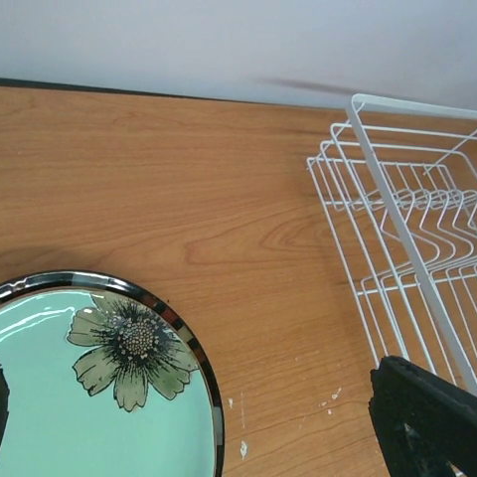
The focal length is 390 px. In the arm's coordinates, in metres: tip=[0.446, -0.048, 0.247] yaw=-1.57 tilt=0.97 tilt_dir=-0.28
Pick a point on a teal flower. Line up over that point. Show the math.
Teal flower: at (139, 353)
Where the gripper would land: (77, 420)
Offset right in the image ≈ 0.041 m
Offset up in the image ≈ 0.047 m
Image right, in the arm's axes = (cos(yaw), sin(yaw)) = (cos(-1.57), sin(-1.57)) = (0.001, -1.000)
Image up, in the arm's axes = (-sin(yaw), cos(yaw)) = (1.000, 0.001)
Move = offset right × image right + offset up × image up = 0.041 × (0.001, -1.000) + 0.047 × (1.000, 0.001) = (0.047, -0.041) m
Goal = tip + move = (0.446, -0.048) + (0.047, -0.041) = (0.493, -0.089) m
Length of the move = √(0.047² + (-0.041)²) = 0.062 m
Already lined up (within 0.02 m)? 0.062 ≥ 0.02, so no
